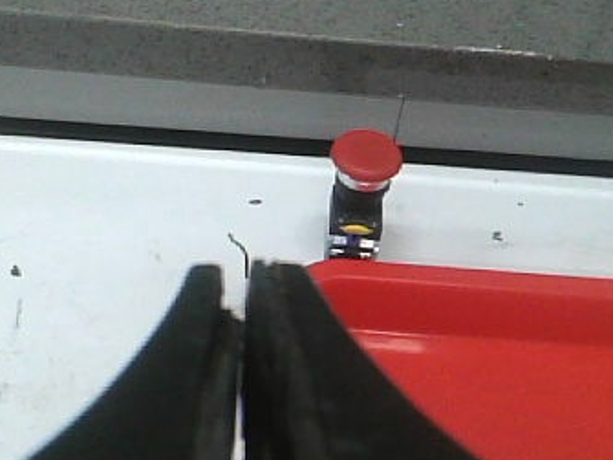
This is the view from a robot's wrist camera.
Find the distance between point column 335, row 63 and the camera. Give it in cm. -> approximately 53.1 centimetres
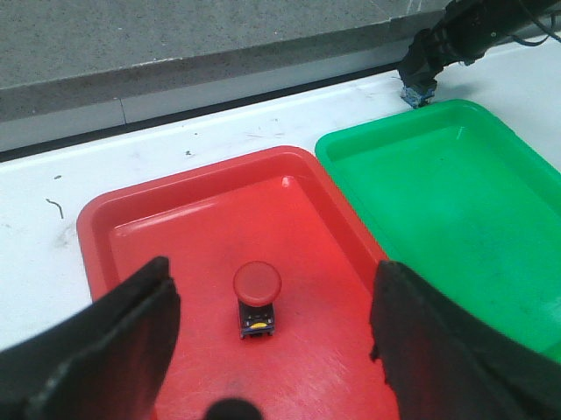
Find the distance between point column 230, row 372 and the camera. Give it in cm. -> approximately 36.4 centimetres
